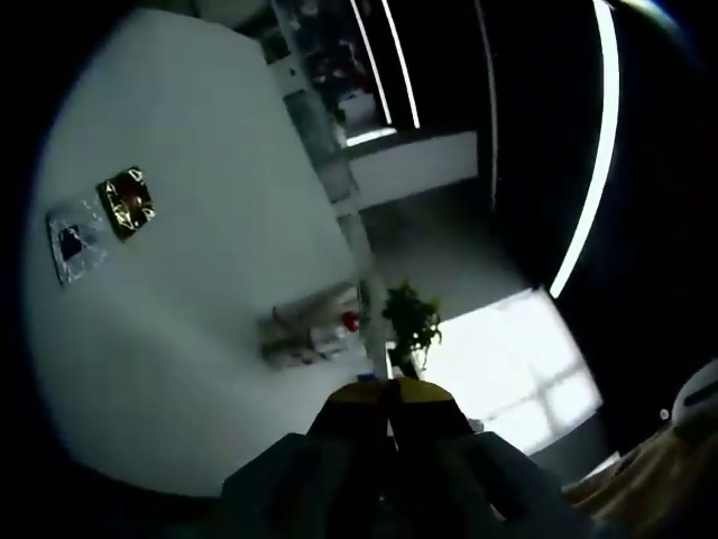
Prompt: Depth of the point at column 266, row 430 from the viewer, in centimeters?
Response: 22.1

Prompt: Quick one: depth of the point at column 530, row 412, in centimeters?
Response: 168.8

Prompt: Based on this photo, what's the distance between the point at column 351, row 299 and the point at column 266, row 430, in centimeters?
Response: 20.9

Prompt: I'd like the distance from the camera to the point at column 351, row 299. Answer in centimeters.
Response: 30.9

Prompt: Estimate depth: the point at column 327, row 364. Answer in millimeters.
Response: 496

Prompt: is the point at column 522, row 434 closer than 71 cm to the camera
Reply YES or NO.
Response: NO

